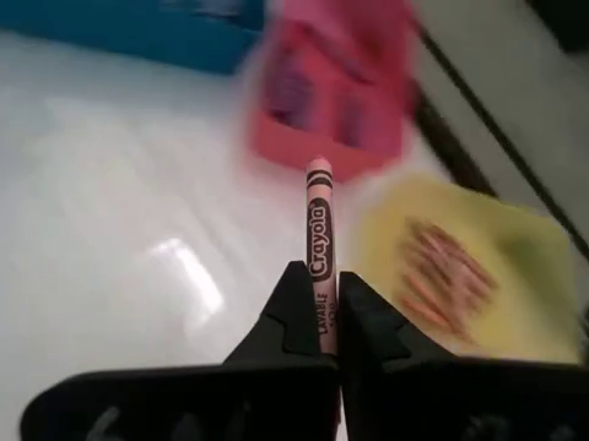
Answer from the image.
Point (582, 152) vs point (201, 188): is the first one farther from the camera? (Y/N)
Y
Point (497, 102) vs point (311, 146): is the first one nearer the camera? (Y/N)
N
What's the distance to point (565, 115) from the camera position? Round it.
Roughly 1.6 meters.
